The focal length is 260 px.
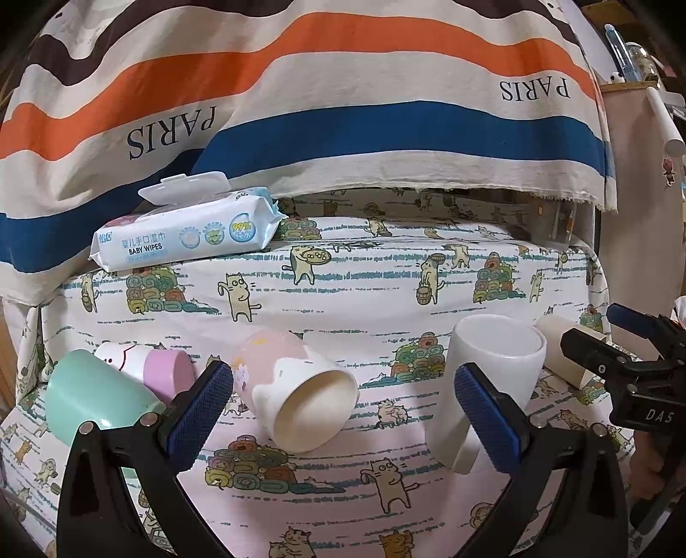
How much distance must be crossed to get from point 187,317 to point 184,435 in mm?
208

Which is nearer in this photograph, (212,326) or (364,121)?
(212,326)

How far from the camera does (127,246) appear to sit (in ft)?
0.624

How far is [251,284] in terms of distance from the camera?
24.1 centimetres

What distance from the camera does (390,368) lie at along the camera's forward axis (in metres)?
0.298

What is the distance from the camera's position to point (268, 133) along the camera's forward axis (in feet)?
0.853

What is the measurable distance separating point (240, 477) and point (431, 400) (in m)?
0.201

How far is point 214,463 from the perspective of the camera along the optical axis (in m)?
0.163

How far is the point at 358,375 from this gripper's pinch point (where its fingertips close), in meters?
0.173

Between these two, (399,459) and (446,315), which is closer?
(399,459)

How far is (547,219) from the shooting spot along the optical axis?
0.986 ft

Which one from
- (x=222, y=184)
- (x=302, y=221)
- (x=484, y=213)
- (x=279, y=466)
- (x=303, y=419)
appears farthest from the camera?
(x=484, y=213)

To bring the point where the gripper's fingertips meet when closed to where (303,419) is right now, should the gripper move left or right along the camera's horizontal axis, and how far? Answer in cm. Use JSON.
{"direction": "left", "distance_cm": 3.5}

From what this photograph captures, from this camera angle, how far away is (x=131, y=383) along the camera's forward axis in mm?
154

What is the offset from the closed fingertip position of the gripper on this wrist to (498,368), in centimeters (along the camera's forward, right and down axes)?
(0.4, 9.6, 1.5)

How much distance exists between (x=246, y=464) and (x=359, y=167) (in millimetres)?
328

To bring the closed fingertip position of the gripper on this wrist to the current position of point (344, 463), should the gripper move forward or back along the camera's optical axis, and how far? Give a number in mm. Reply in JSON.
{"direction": "forward", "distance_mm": 47}

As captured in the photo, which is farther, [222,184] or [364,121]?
[364,121]

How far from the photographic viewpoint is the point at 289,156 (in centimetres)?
28.5

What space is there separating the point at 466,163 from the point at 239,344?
343 millimetres

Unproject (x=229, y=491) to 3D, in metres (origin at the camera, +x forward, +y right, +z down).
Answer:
(0.140, -0.085, 0.154)

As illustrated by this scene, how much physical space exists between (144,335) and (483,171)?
46.9 centimetres

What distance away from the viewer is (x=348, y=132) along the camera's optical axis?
0.279 m

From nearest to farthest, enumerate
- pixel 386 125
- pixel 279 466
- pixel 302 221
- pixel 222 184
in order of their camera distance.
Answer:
pixel 279 466, pixel 222 184, pixel 386 125, pixel 302 221

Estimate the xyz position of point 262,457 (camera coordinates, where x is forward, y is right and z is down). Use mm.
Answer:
(178, -66, 142)

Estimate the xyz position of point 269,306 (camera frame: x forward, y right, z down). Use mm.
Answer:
(250, -70, 19)

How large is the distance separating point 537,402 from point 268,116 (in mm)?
444
